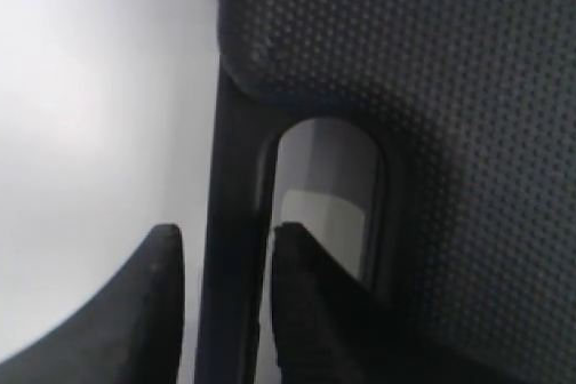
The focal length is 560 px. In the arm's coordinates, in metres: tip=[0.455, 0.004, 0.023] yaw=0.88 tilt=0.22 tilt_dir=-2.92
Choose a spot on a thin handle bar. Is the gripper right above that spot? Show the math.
Thin handle bar: at (234, 153)
Spot straight below the gripper: (233, 275)
Offset right in the picture ≈ 0.000 m
Offset up in the picture ≈ 0.028 m
Picture right, in the arm's axes = (cos(yaw), sin(yaw)) = (cos(0.88), sin(0.88)) = (0.637, 0.771)
Picture up, in the arm's axes = (-sin(yaw), cos(yaw)) = (-0.771, 0.637)
Move = offset right * picture right + offset up * picture up = 0.000 * (0.637, 0.771) + 0.028 * (-0.771, 0.637) = (-0.022, 0.018) m
Goal = tip + move = (0.455, 0.004) + (-0.022, 0.018) = (0.433, 0.022) m
Distance to move = sqrt((-0.022)^2 + 0.018^2) = 0.028 m
Lined up (within 0.02 m)? 0.028 >= 0.02, so no
